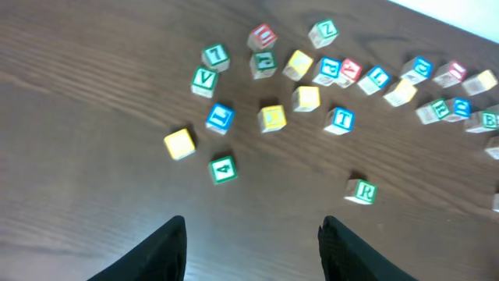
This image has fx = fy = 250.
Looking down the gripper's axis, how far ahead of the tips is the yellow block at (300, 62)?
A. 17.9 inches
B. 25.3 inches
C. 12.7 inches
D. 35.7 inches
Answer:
C
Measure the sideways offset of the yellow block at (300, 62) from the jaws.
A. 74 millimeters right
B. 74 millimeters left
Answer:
A
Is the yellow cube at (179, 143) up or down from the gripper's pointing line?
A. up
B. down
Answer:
B
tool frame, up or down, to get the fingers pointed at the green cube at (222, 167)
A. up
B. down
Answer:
B
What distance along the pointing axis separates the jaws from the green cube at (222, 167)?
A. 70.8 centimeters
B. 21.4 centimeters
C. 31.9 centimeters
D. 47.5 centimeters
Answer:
B
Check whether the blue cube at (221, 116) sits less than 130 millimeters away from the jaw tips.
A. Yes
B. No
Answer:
B
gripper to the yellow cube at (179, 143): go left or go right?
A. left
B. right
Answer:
A
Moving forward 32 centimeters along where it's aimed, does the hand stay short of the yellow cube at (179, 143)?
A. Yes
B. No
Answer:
B
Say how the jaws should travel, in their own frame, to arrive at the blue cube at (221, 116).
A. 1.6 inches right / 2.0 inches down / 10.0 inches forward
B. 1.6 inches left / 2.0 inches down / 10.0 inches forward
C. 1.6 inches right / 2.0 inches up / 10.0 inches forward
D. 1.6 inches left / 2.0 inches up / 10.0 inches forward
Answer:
B
